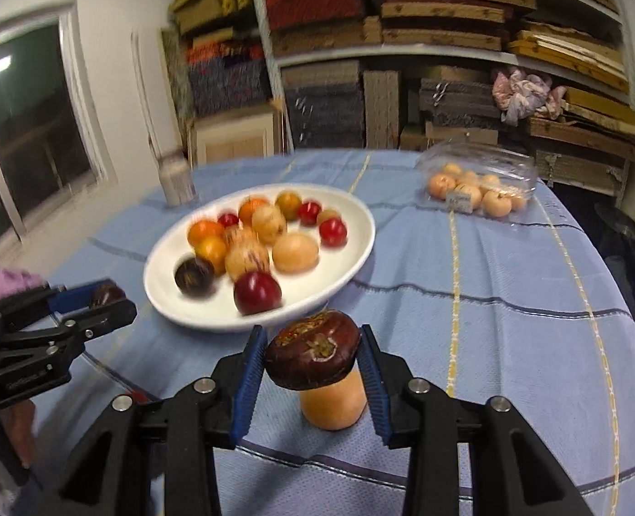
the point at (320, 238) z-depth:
32.2 centimeters
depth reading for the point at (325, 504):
11.5 centimeters
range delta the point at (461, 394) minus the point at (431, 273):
-10.2 centimeters
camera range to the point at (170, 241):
32.3 centimeters
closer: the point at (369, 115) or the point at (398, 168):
the point at (398, 168)
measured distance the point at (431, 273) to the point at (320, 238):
13.1 centimeters
